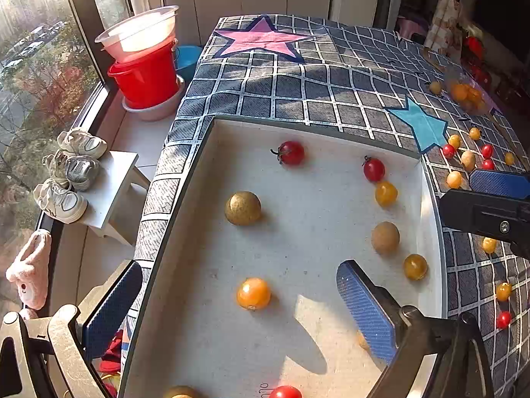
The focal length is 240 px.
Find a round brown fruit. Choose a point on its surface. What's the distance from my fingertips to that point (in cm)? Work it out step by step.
Where the fingertips would meet: at (238, 254), depth ≈ 13.1 cm
Round brown fruit: at (243, 208), depth ≈ 17.1 cm
Forward = object depth − fingertip depth = 17.1 − 13.1 = 4.0 cm
Right of the fingertips ≈ 0.4 cm
Down from the fingertips ≈ -2.3 cm
Straight-line distance = √(forward² + right² + down²) = √(4.0² + 0.4² + (-2.3)²) = 4.6 cm
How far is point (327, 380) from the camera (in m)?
0.116
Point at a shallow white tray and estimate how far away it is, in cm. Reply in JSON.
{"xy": [194, 338], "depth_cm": 13.9}
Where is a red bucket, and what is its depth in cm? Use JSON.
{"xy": [145, 81], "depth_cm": 91.0}
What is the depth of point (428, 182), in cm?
16.7
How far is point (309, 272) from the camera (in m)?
0.161
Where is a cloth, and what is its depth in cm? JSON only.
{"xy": [356, 72], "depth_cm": 29.7}
